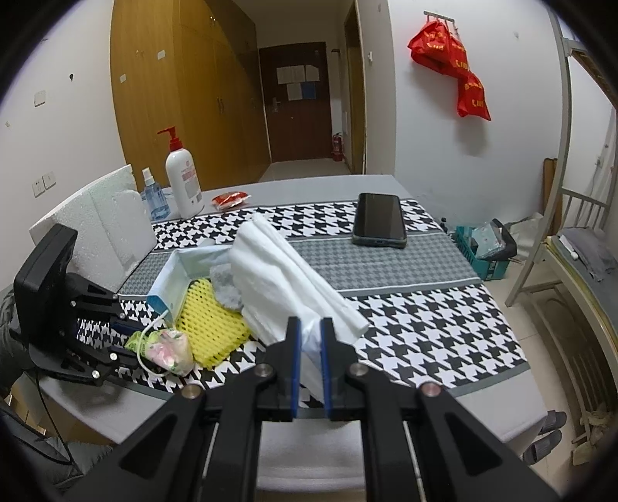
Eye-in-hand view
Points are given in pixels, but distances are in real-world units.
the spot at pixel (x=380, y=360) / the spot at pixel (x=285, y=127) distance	153.2 inches
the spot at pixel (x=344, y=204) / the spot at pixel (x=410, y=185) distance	41.8 inches
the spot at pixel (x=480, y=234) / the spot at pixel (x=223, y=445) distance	67.3 inches
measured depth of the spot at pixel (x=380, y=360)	7.1 inches
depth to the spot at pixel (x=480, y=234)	50.1 inches
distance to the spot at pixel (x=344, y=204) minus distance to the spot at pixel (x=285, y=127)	-114.2 inches
